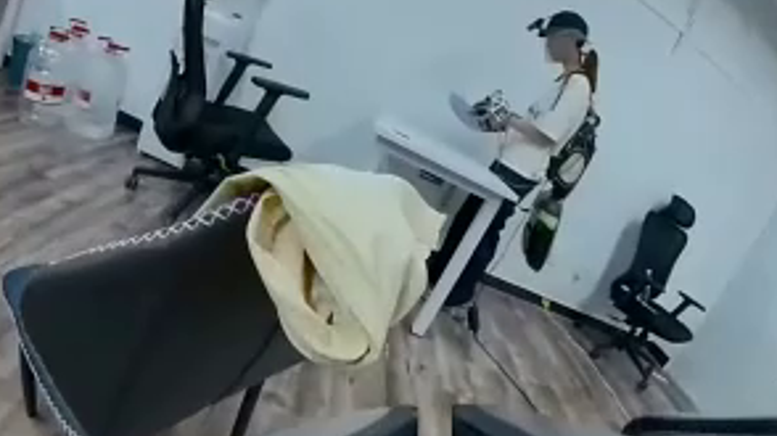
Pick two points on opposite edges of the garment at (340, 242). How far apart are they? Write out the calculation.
True span ≈ 13.6 cm
Endpoints: (290, 164), (393, 324)
Apparent span = √((393 - 290)² + (324 - 164)²) = 190 px
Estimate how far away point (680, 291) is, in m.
2.644
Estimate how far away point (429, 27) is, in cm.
206.7
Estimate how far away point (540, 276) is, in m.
2.640
